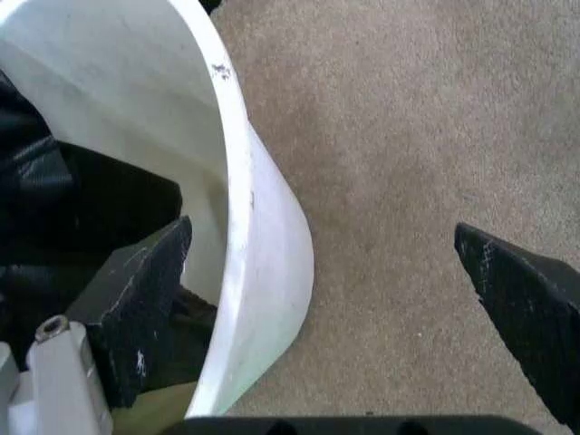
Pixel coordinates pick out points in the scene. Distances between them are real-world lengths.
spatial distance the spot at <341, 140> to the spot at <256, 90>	14.8 cm
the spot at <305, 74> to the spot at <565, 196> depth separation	12.2 cm
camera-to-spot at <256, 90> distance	44.9 cm
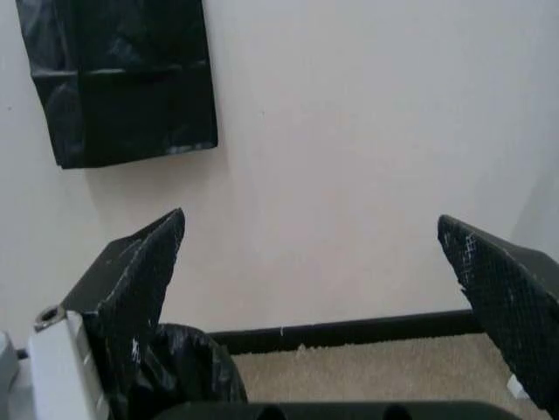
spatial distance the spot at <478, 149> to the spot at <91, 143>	74.5 cm
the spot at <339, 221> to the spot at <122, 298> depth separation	54.6 cm
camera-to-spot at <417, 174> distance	58.2 cm
